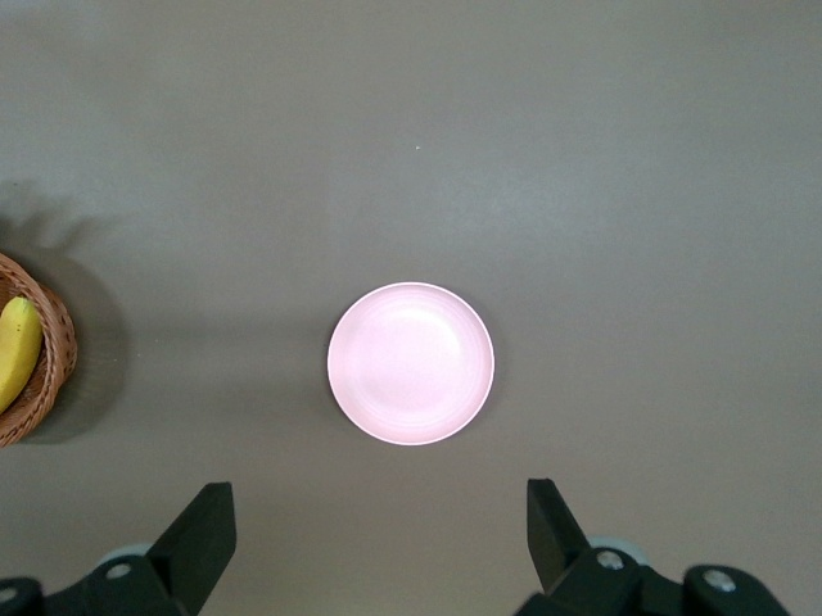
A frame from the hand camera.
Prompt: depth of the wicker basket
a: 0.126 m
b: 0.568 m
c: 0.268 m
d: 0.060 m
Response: b

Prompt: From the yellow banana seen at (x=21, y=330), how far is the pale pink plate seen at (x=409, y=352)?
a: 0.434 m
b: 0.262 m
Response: a

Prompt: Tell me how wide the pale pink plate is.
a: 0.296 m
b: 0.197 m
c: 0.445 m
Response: b

